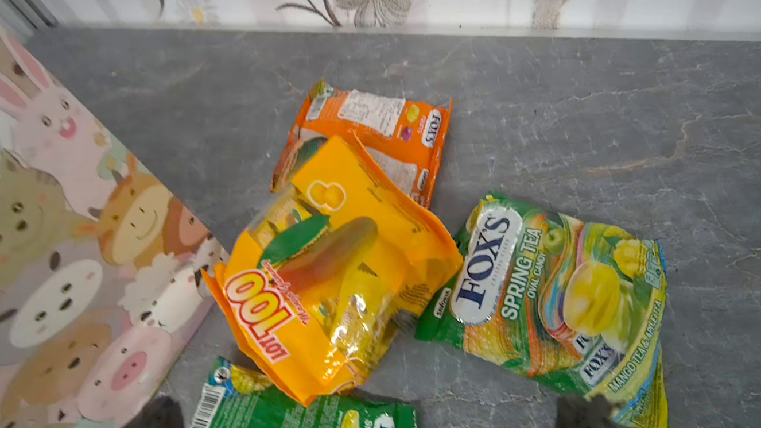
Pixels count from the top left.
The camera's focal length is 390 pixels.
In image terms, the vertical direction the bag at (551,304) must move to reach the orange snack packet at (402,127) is up.
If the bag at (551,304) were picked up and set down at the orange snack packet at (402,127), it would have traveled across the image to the left.
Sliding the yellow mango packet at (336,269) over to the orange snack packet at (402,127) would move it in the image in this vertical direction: up.
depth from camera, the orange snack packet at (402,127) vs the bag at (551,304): farther
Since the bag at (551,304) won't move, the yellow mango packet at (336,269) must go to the right in the image to meet it.
